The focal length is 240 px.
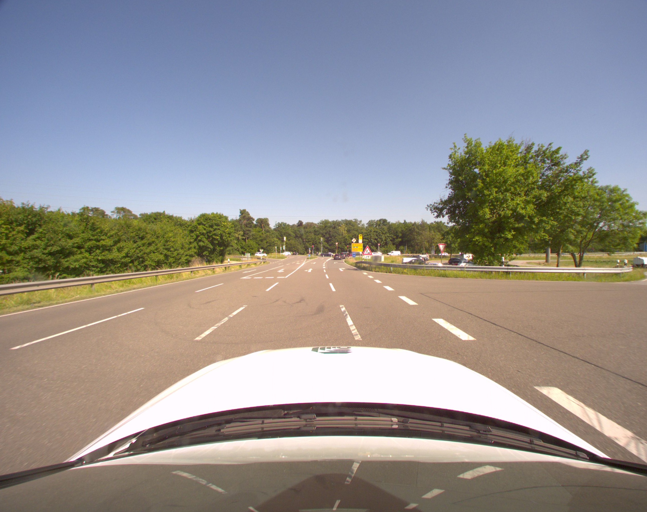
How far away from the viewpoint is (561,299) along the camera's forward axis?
7.78 m

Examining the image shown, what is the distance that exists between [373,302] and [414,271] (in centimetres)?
1154

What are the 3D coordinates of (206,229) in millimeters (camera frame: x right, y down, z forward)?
(-20234, -4182, 40295)

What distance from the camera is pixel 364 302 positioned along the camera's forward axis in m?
7.77

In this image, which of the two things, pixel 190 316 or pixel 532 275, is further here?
pixel 532 275

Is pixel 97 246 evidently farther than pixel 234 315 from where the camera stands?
Yes

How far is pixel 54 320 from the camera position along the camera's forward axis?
5975 millimetres

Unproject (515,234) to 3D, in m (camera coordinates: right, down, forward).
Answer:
(13.22, -1.39, 17.11)

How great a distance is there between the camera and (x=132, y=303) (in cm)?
822

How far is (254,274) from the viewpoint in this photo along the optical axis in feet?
67.7

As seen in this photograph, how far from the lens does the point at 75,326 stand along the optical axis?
5.44 metres

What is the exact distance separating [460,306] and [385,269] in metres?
13.7

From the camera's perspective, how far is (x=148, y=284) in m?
13.5

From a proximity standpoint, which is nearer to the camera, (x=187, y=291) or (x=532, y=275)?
(x=187, y=291)

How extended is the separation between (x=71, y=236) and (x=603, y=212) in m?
46.3

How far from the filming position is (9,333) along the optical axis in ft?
16.2

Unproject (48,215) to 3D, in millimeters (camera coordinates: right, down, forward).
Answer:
(-21442, -2926, 18595)

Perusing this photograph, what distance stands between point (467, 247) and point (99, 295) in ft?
75.2

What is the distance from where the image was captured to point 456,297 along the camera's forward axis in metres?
8.26

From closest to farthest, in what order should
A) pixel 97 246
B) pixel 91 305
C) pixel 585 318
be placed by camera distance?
pixel 585 318 < pixel 91 305 < pixel 97 246

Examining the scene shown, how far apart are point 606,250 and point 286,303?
115 ft

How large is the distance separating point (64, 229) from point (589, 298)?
29.7m

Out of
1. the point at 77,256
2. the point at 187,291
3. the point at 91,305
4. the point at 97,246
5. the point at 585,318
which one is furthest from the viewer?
the point at 97,246
